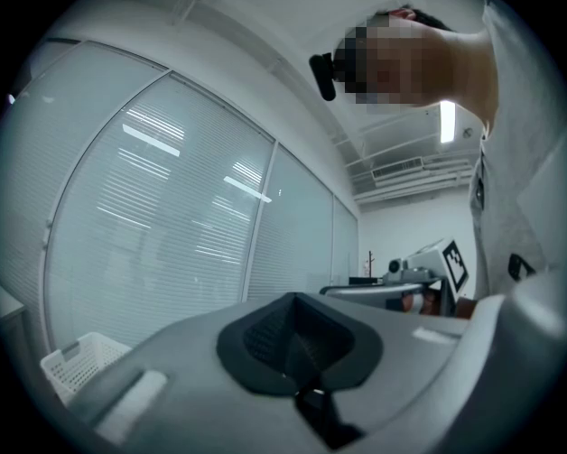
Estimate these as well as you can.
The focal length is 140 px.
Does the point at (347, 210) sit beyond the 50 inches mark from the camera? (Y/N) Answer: Y
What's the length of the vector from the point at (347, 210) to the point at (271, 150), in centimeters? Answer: 161.7 centimeters
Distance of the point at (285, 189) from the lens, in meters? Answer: 1.191 meters
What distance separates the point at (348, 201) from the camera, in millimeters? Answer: 2254 millimeters
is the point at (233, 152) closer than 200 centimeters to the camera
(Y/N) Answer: Y
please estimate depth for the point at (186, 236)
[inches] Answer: 24.9 inches
